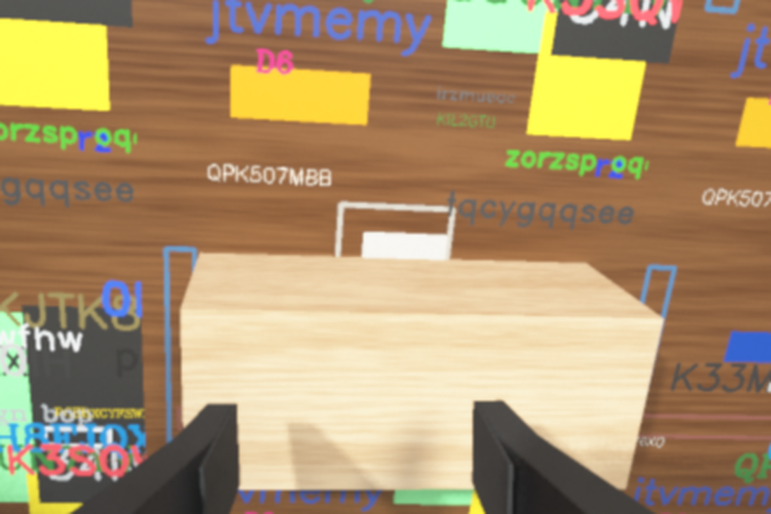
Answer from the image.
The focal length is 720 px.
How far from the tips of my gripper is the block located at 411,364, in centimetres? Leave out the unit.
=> 3.8
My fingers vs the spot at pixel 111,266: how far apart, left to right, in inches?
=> 3.0 left
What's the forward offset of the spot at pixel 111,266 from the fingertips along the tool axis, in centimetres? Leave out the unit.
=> 7.1
